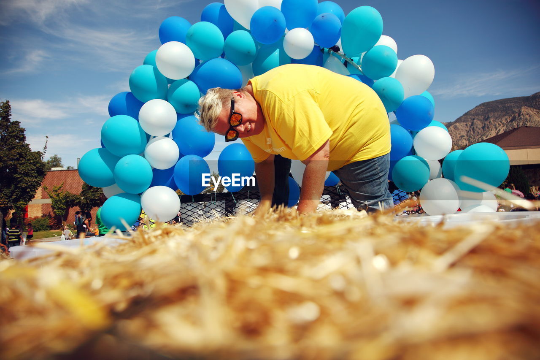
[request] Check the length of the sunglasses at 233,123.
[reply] 12 cm
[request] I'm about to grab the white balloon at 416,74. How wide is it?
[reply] 22 cm
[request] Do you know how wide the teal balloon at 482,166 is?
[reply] 25 cm
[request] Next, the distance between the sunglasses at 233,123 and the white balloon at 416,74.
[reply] 154 cm
